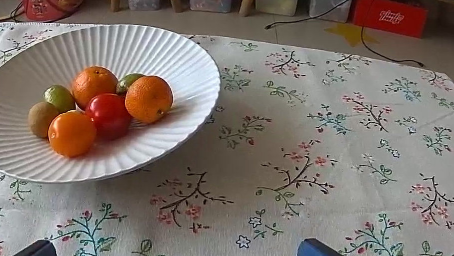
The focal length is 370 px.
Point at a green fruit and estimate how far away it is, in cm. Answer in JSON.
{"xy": [55, 94], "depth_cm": 30.5}
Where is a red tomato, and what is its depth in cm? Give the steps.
Position in the image: (108, 112)
Edges: (97, 94), (123, 135)
Size in the image = √((123 − 97)² + (135 − 94)²) = 49 px
True size ≈ 3.8 cm
Distance from the camera = focal length × true size / size in the image = 370 × 3.8 / 49 = 28.7 cm
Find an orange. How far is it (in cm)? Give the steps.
Position in the image: (150, 96)
Edges: (131, 115), (166, 82)
Size in the image = √((166 − 131)² + (115 − 82)²) = 48 px
True size ≈ 3.6 cm
Distance from the camera = focal length × true size / size in the image = 370 × 3.6 / 48 = 27.8 cm
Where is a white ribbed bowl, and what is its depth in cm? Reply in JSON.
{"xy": [0, 135], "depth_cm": 27.6}
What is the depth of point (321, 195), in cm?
26.4
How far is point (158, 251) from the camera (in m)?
0.235
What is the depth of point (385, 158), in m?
0.289
